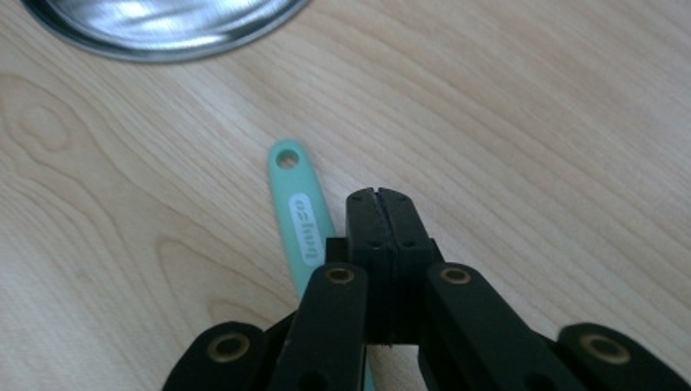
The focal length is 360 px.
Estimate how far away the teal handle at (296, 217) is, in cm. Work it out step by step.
Actual size ≈ 1.7 cm
Edges: (279, 221), (328, 210)
Apparent size = √((328 - 279)² + (221 - 210)²) = 50 px
Distance = focal length × actual size / apparent size = 360 × 1.7 / 50 = 12.2 cm
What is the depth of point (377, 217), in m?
0.09
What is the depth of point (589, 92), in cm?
14.5
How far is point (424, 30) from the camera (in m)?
0.15
